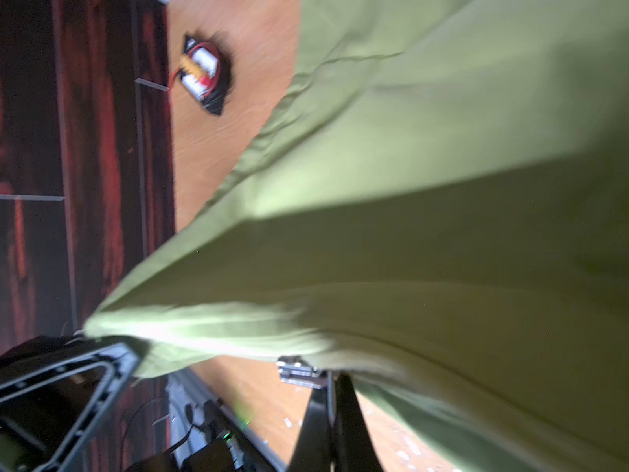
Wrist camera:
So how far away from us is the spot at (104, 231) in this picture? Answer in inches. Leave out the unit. 21.0
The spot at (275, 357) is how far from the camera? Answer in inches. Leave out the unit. 4.2
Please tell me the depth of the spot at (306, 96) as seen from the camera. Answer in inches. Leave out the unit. 8.8
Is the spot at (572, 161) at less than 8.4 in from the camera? yes
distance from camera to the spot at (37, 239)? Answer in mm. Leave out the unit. 474
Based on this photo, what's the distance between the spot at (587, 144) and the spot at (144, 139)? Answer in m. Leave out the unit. 0.680
